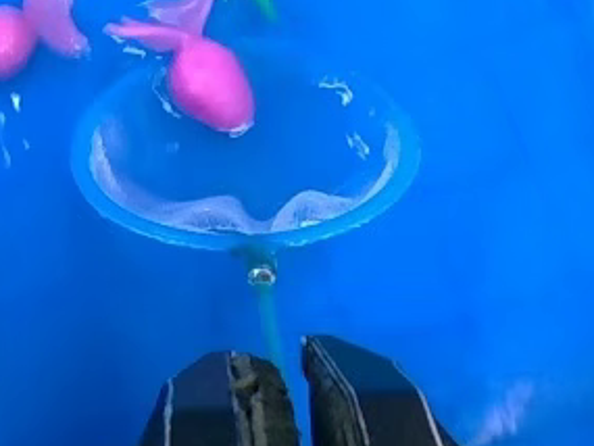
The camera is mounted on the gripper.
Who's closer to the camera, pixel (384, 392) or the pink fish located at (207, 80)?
Pixel (384, 392) is in front.
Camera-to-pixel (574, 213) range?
Pixel (574, 213) sits about 7.8 inches away.
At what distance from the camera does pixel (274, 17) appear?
Close to 8.2 inches.
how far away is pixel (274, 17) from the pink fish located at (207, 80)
The distance is about 1.6 inches.
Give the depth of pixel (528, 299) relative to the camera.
Close to 7.5 inches.
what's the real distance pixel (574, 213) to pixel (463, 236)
roughly 1.1 inches
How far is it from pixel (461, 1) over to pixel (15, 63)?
They're about 4.5 inches apart.
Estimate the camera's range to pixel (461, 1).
Depth: 8.6 inches.
